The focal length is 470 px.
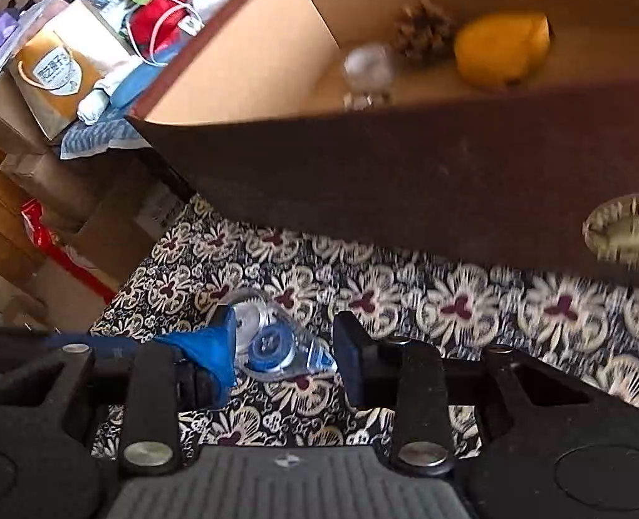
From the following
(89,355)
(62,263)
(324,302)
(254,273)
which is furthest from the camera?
(62,263)

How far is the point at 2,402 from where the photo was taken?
65 mm

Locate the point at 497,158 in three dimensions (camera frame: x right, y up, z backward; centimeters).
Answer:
(5.6, 3.0, -13.5)

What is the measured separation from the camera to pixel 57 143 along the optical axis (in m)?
0.83

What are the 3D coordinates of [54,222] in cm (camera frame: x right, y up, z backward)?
(-81.1, 9.7, -126.7)

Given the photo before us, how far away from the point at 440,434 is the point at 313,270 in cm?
20.1

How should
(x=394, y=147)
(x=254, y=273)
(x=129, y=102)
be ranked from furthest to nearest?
1. (x=129, y=102)
2. (x=254, y=273)
3. (x=394, y=147)

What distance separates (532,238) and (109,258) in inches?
48.31

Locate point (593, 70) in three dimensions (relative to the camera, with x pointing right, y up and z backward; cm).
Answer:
(17.0, 10.9, -23.2)

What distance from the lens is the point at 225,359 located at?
0.349 feet

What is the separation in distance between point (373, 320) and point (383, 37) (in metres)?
0.25

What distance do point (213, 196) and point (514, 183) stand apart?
196mm

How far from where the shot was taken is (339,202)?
0.710 ft

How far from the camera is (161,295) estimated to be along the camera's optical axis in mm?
315

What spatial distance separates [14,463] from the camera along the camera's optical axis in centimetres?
4.9

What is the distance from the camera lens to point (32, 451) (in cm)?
5.2

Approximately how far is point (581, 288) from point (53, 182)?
1190mm

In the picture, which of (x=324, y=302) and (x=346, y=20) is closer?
(x=324, y=302)

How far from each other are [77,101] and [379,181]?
2.600ft

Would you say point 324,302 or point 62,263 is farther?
point 62,263

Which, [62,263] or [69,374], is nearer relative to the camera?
[69,374]

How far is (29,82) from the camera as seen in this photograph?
27.65 inches

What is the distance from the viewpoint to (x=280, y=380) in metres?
0.23
